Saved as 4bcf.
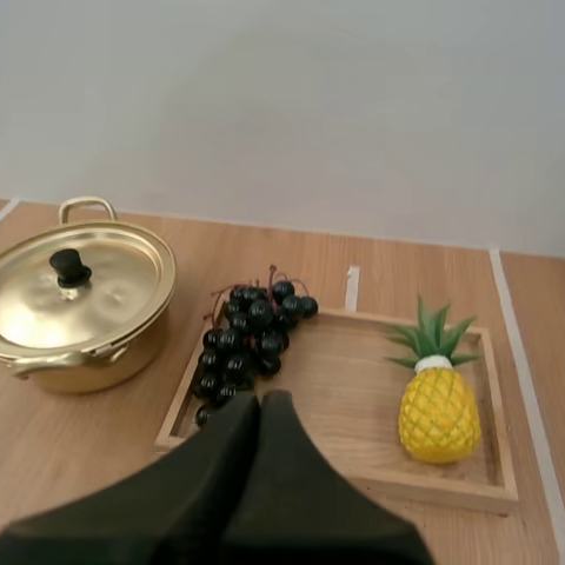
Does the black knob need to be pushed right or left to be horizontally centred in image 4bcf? right
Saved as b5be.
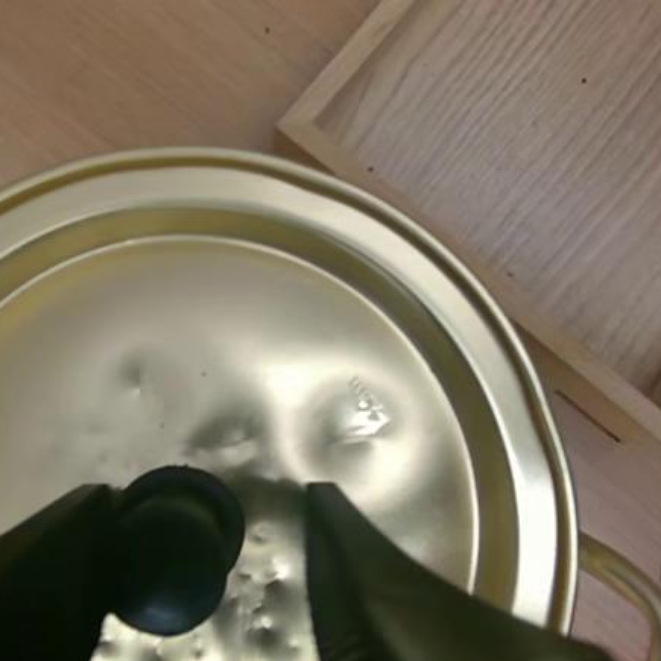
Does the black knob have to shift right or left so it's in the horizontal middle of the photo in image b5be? right
